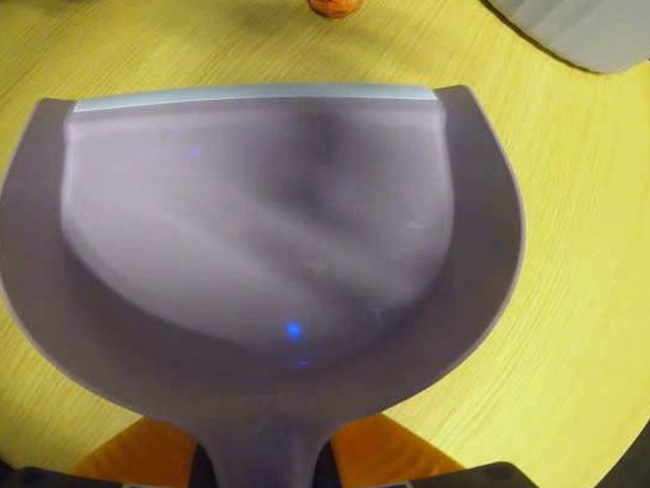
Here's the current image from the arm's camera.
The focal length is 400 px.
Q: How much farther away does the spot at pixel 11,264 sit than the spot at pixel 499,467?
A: The difference in camera distance, the spot at pixel 11,264 minus the spot at pixel 499,467, is 3.6 centimeters.
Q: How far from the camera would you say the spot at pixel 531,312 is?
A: From the lens, the spot at pixel 531,312 is about 18.1 centimeters away.
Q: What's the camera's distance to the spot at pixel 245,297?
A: From the lens, the spot at pixel 245,297 is about 16.0 centimeters away.
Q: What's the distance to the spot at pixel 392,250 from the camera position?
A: The spot at pixel 392,250 is at a depth of 17.1 centimeters.
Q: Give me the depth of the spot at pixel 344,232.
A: The z-distance from the camera to the spot at pixel 344,232 is 17.0 centimeters.
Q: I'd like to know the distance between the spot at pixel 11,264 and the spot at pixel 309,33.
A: The distance from the spot at pixel 11,264 to the spot at pixel 309,33 is 19.1 centimeters.
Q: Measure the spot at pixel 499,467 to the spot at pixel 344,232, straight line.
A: The actual distance between the spot at pixel 499,467 and the spot at pixel 344,232 is close to 12.3 centimeters.
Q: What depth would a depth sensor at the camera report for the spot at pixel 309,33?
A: In this image, the depth of the spot at pixel 309,33 is roughly 18.2 centimeters.
